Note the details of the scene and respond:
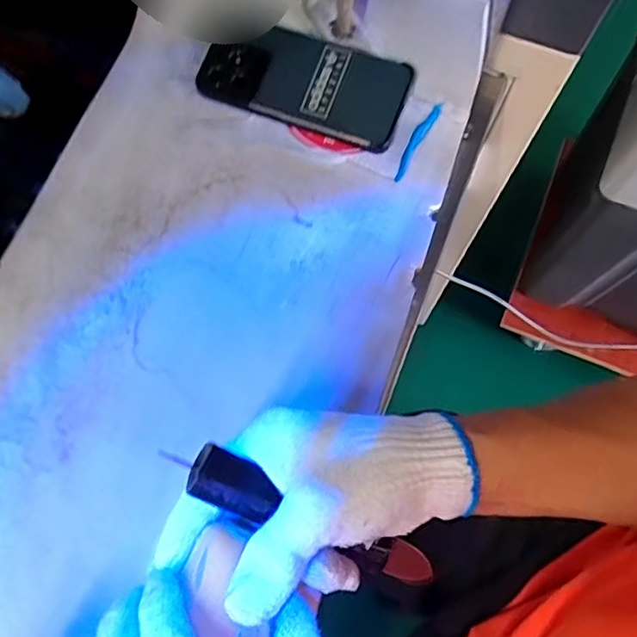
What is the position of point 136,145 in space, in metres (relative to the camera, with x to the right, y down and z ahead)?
(-0.146, -0.139, 0.478)

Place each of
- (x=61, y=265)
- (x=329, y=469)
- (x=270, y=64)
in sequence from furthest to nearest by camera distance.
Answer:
(x=270, y=64)
(x=61, y=265)
(x=329, y=469)

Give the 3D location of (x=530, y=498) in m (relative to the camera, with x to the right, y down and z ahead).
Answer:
(0.122, 0.104, 0.343)

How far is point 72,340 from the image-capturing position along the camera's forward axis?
42.3cm

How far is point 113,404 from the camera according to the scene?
0.413 meters

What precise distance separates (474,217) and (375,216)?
0.917 feet

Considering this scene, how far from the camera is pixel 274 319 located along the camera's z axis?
1.434 ft

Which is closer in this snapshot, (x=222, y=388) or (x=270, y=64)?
(x=222, y=388)

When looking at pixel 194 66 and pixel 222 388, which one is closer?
pixel 222 388

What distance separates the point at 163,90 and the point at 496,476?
1.280 feet

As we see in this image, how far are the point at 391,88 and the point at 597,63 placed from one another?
0.708 metres

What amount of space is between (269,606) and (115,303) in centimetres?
24.9

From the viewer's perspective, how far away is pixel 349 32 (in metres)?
0.464

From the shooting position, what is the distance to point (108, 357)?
1.385 feet

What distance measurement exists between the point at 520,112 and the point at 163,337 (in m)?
0.389

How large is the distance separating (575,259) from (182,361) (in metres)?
0.920

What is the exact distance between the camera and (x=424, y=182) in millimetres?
479

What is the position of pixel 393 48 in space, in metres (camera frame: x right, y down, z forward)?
(0.061, -0.218, 0.481)

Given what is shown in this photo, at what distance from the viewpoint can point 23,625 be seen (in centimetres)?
36.5

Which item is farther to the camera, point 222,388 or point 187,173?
point 187,173

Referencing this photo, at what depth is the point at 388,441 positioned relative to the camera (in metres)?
0.313

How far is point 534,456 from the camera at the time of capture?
329 millimetres

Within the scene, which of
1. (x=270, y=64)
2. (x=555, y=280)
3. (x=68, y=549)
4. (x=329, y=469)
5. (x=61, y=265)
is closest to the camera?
(x=329, y=469)
